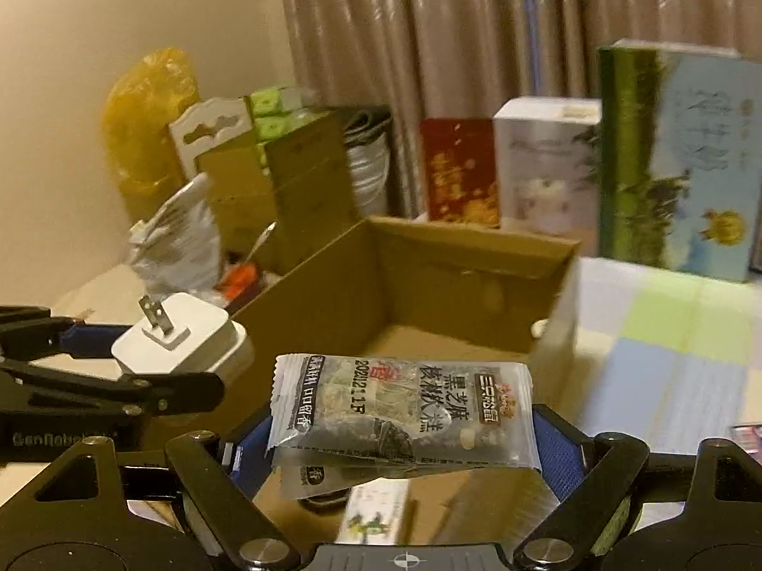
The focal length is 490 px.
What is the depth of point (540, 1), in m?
1.201
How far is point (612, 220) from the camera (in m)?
0.561
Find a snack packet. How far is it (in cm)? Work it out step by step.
Pixel: (376, 409)
Endpoints: (271, 406), (532, 417)
Apparent span = √((532 - 271)² + (417 - 406)²) = 261 px
Real span ≈ 7.0 cm
Distance from the camera = focal length × real span / apparent span = 490 × 7.0 / 261 = 13.1 cm
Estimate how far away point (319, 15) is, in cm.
171.5
